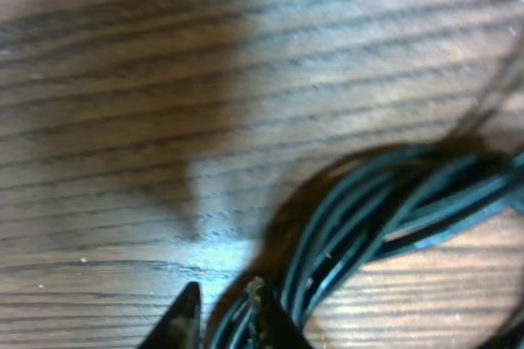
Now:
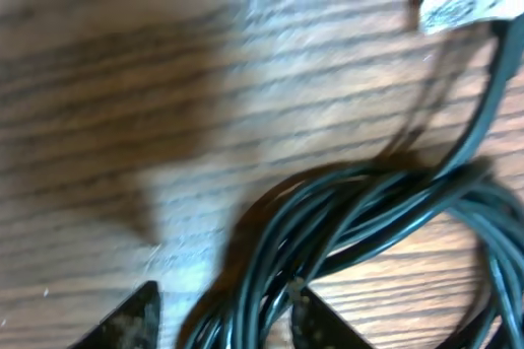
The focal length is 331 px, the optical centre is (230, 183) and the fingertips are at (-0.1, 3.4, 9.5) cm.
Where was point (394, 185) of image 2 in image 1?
[463, 168]
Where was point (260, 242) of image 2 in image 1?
[308, 222]
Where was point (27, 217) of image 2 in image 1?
[72, 180]
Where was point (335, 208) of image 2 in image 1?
[395, 191]
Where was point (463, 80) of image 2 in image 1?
out of view
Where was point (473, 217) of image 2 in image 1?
out of view
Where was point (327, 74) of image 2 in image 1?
[399, 45]
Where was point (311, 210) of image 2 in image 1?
[367, 192]
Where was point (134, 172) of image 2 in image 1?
[186, 141]
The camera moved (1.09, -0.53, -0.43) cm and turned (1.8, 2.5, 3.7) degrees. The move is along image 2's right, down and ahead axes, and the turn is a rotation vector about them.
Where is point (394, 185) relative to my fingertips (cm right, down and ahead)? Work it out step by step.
Same point in image 1: (463, 168)
Lens distortion: small
Without the rotation = (463, 168) rotated by (-1.8, -2.5, -3.7) degrees = (441, 165)
Parallax in x = 441 - 394 = 47 px
Pixels from centre = 441 - 230 = 211 px
Depth = (focal length * move right - pixels from centre * move ahead) / parallax = (331 * 1.09 - 211 * (-0.43)) / 47 = (360.79 - (-90.73)) / 47 = 451.52 / 47 = 9.6 cm
Right of the camera = (x - centre x) * depth / focal length = (394 - 230) * 9.6 / 331 = 4.8 cm
Down from the camera = (y - centre y) * depth / focal length = (185 - 183) * 9.6 / 331 = 0.1 cm
Offset = (right, down, depth) - fingertips = (4.8, 0.1, 9.6) - (-0.1, 3.4, 9.5) = (4.9, -3.3, 0.1) cm
Would closing now pinch that exact spot? no
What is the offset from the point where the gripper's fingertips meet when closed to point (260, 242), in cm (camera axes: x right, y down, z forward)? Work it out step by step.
Same point in image 1: (308, 222)
Lens distortion: small
Without the rotation = (308, 222) rotated by (-1.8, -2.5, -3.7) degrees = (296, 228)
Parallax in x = 296 - 260 = 36 px
Pixels from centre = 296 - 230 = 66 px
Depth = (focal length * move right - pixels from centre * move ahead) / parallax = (331 * 1.09 - 66 * (-0.43)) / 36 = (360.79 - (-28.38)) / 36 = 389.17 / 36 = 10.8 cm
Right of the camera = (x - centre x) * depth / focal length = (260 - 230) * 10.8 / 331 = 1.0 cm
Down from the camera = (y - centre y) * depth / focal length = (242 - 183) * 10.8 / 331 = 1.9 cm
Offset = (right, down, depth) - fingertips = (1.0, 1.9, 10.8) - (-0.1, 3.4, 9.5) = (1.1, -1.5, 1.3) cm
Would closing now pinch that exact spot? no
